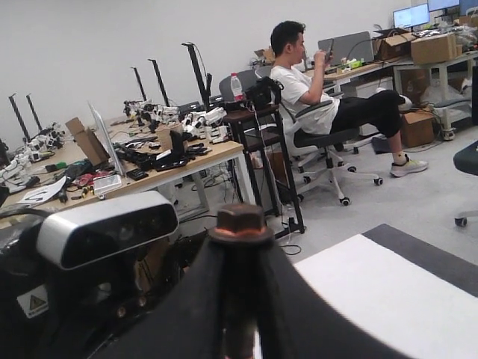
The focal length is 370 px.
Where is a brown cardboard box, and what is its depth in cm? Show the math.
Pixel: (417, 129)
Endpoints: (416, 111), (418, 145)
Size in the image = √((418 − 416)² + (145 − 111)²) = 34 px
Physical size ≈ 29.2 cm
Depth = focal length × physical size ÷ size in the image = 370 × 29.2 ÷ 34 = 317.8 cm
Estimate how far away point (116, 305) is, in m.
0.20
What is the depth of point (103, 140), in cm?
209.3
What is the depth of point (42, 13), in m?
3.83
